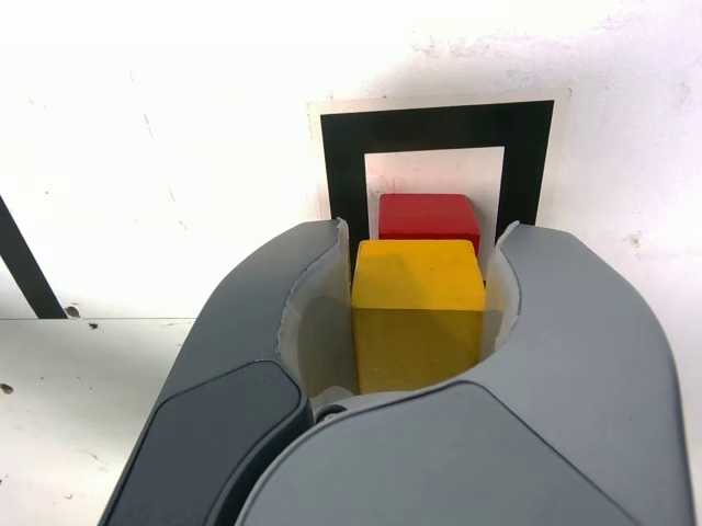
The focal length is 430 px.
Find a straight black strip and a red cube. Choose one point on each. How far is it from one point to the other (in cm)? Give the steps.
Straight black strip: at (24, 264), depth ≈ 24.0 cm
Red cube: at (428, 215), depth ≈ 17.7 cm
Difference across the image ≈ 21.7 cm
Depth difference = 24.0 − 17.7 = 6.3 cm
Distance = √(difference across the image² + depth difference²) = √(21.7² + 6.3²) = 22.6 cm
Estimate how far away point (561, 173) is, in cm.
19.1
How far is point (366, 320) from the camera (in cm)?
12.4
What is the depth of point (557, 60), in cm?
16.8
